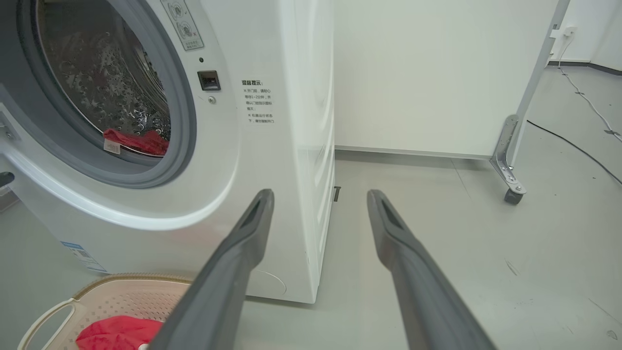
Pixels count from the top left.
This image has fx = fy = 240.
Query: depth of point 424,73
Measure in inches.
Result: That's 27.4 in.
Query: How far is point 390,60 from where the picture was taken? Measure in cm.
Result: I'd estimate 69.4 cm.
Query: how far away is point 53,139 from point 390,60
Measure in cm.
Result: It comes to 78.2 cm.
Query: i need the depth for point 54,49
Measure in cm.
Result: It's roughly 38.3 cm from the lens.
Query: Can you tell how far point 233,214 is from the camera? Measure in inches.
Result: The depth is 14.2 in.
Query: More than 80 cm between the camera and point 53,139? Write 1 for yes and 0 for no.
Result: 0
